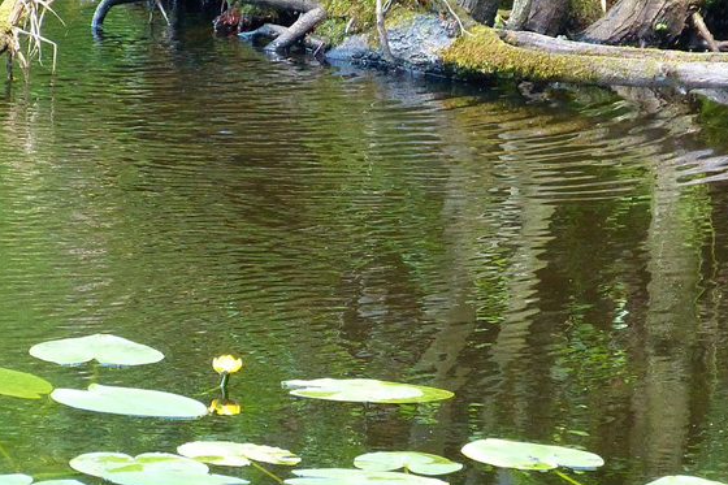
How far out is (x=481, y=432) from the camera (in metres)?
7.42

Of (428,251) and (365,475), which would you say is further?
(428,251)

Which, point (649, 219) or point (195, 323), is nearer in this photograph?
point (195, 323)

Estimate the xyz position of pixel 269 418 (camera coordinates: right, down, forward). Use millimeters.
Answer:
(-238, 444, 7496)

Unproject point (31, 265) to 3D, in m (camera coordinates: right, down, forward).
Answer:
(-1.13, 0.08, 10.10)

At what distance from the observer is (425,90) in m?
17.2

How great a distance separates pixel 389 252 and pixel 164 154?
122 inches

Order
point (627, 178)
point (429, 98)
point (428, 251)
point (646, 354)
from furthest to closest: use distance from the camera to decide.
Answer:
1. point (429, 98)
2. point (627, 178)
3. point (428, 251)
4. point (646, 354)

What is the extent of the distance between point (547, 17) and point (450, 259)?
8007 mm

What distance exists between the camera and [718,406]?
7.93 meters

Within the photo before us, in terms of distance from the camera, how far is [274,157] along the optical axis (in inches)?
538

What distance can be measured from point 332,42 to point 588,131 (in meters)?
4.42

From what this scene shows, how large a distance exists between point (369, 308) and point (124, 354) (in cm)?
209

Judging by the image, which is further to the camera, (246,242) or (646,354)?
(246,242)

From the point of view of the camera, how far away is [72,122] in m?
14.9

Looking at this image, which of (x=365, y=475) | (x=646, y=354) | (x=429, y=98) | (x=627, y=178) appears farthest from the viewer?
(x=429, y=98)

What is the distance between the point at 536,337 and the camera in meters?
9.08

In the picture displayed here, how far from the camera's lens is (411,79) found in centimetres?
1781

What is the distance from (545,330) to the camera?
30.2 feet

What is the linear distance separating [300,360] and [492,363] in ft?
1.82

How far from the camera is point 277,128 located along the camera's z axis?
48.9 feet

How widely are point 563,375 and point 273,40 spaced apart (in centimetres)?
1159

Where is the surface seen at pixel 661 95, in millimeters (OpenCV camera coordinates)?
(1696, -839, 16869)
